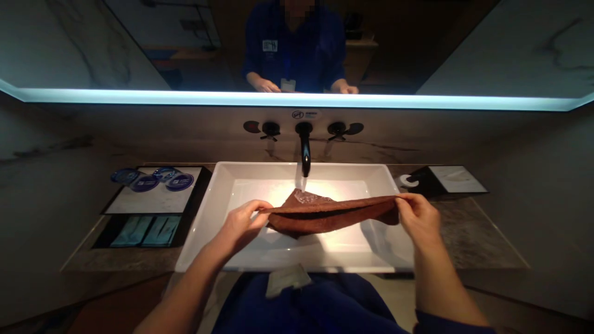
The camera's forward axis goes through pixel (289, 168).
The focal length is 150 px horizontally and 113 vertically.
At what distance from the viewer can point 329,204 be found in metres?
0.295

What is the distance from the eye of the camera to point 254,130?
1.546ft

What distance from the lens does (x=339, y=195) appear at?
2.073ft

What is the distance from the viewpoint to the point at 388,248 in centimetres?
45.0

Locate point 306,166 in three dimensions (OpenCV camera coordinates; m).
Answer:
(0.045, -0.007, 0.394)

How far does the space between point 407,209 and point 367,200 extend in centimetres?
7.7

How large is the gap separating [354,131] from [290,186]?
14.15 inches

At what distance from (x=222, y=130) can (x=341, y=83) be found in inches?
24.63

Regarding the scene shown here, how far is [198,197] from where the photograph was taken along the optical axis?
569 mm

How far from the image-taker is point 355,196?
61.1 centimetres

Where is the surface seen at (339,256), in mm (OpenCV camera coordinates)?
(143, 332, 416)

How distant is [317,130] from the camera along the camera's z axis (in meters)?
0.484

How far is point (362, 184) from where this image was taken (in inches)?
23.35

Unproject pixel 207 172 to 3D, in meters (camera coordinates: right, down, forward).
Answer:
(-0.342, 0.023, 0.613)

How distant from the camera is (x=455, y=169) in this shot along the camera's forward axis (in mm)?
547
